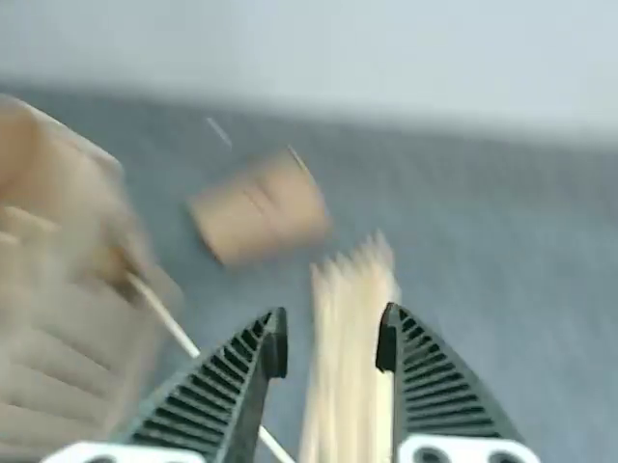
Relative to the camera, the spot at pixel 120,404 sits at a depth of 28.8 centimetres.
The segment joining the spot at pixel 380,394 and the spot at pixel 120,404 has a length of 17.3 centimetres.
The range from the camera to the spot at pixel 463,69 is 40.9 centimetres.
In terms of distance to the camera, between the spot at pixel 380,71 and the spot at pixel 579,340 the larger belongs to the spot at pixel 380,71.
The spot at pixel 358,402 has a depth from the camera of 29.2 centimetres.
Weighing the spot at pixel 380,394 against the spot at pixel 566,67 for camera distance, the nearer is the spot at pixel 380,394.
